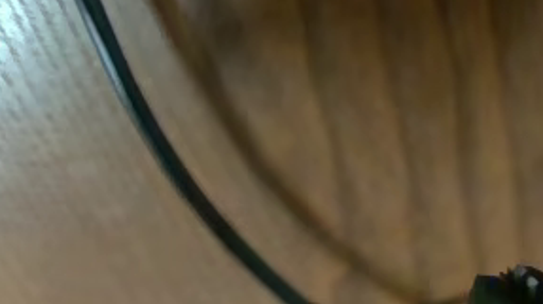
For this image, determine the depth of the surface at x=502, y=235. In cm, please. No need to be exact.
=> 15 centimetres
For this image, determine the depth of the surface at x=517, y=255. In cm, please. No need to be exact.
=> 15 centimetres
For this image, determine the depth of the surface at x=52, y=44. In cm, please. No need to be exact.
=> 13 centimetres
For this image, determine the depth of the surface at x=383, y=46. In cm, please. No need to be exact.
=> 13 centimetres
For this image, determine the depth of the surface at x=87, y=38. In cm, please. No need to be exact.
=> 13 centimetres
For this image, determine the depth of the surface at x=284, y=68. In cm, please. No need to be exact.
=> 13 centimetres
